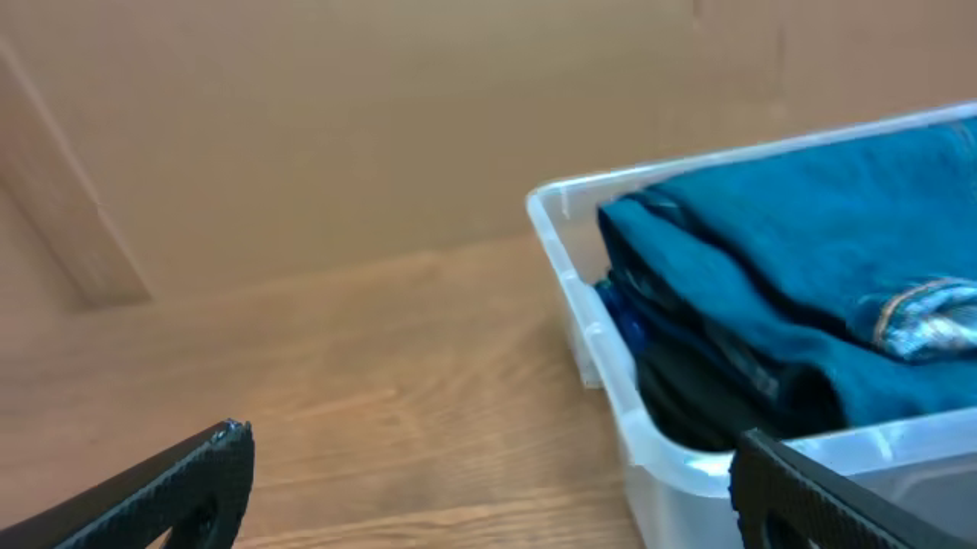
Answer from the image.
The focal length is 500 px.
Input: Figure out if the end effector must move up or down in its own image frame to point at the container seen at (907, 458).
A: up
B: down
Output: B: down
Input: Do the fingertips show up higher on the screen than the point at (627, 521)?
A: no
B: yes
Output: B: yes
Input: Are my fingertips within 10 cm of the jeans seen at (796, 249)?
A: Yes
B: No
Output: B: No
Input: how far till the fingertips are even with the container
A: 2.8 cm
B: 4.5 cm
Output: B: 4.5 cm
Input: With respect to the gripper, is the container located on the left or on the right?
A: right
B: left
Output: A: right
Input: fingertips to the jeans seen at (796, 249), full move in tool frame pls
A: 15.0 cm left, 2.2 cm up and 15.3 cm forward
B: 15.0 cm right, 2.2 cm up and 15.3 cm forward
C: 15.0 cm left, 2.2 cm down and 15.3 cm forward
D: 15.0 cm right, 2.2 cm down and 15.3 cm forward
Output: D: 15.0 cm right, 2.2 cm down and 15.3 cm forward
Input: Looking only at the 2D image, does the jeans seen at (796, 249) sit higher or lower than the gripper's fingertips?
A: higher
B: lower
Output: A: higher
